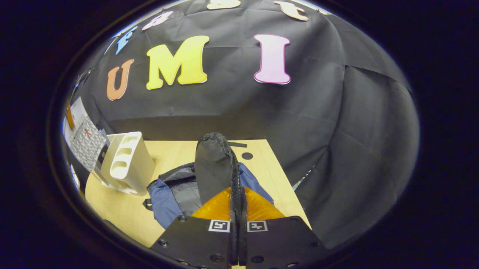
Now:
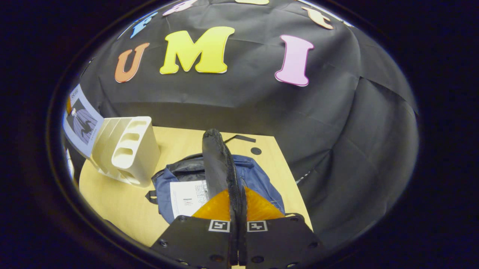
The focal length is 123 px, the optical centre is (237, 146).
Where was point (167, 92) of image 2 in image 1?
[155, 107]
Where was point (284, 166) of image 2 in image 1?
[278, 169]
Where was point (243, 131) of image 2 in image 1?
[233, 138]
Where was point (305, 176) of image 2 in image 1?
[307, 176]
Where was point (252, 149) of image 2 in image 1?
[243, 154]
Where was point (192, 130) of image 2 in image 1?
[182, 141]
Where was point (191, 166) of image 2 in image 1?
[180, 174]
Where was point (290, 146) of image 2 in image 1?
[284, 147]
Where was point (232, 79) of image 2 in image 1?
[214, 86]
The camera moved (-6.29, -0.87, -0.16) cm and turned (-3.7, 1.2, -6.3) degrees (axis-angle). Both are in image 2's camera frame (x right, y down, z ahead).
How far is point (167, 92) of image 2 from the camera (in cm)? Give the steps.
Same point in image 1: (155, 107)
Lens distortion: too large to triangulate
Estimated depth: about 53.1 cm
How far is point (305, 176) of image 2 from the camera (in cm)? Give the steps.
Same point in image 1: (307, 176)
Lens distortion: too large to triangulate
Estimated depth: about 95.9 cm
